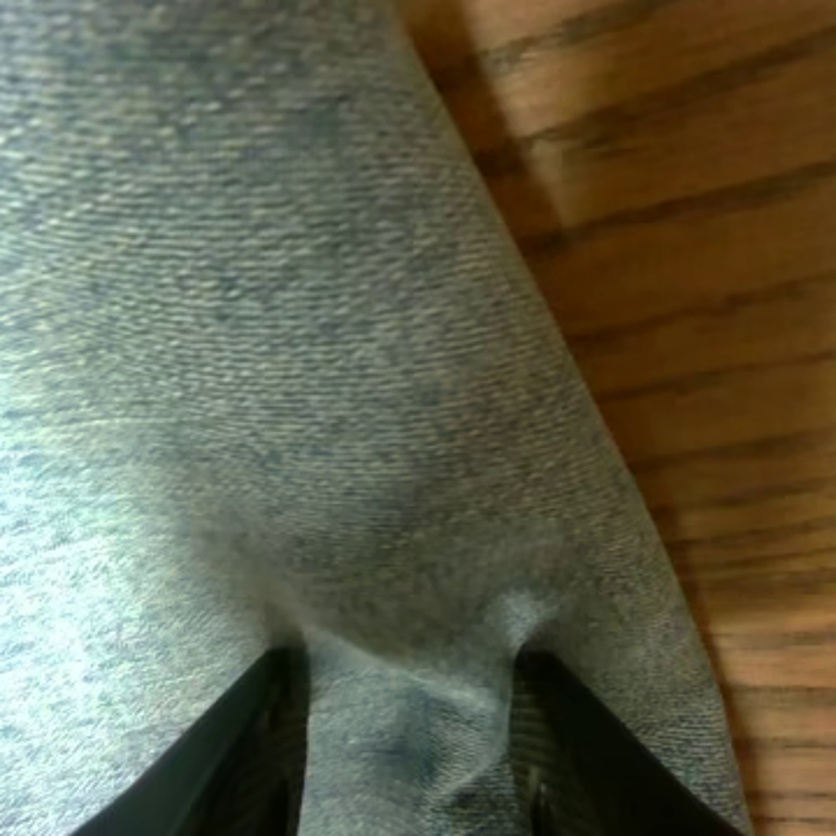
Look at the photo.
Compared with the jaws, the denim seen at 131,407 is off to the left.
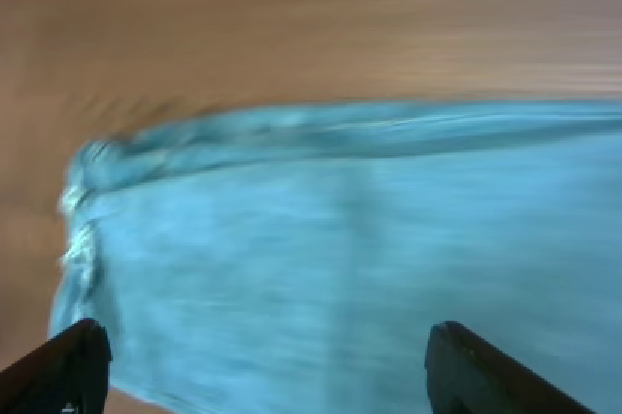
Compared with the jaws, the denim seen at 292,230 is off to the right.
